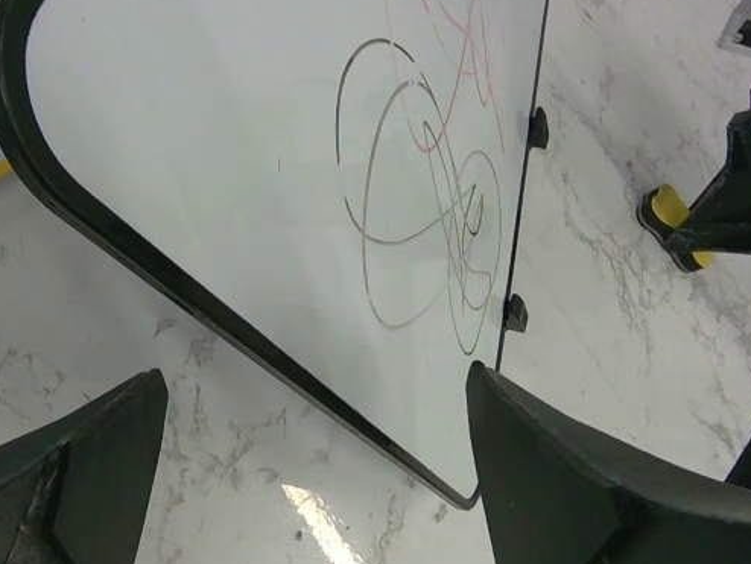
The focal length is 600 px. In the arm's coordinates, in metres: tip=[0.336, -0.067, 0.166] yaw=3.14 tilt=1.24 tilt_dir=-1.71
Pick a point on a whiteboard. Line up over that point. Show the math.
Whiteboard: pixel (282, 123)
Where the gripper would land: (292, 393)
Gap right in the image ~ -0.013 m
Gap up in the image ~ 0.065 m
Image right, in the arm's axes = (cos(yaw), sin(yaw)) = (cos(3.14), sin(3.14)) = (-1.000, 0.002)
Image up, in the arm's axes = (-sin(yaw), cos(yaw)) = (-0.002, -1.000)
Move = gap right * image right + gap up * image up = -0.013 * (-1.000, 0.002) + 0.065 * (-0.002, -1.000) = (0.013, -0.065) m
Goal = tip + move = (0.336, -0.067) + (0.013, -0.065) = (0.349, -0.132) m
Length of the move = sqrt(0.013**2 + (-0.065)**2) = 0.066 m
Lined up already (within 0.02 m)? 0.066 >= 0.02, so no
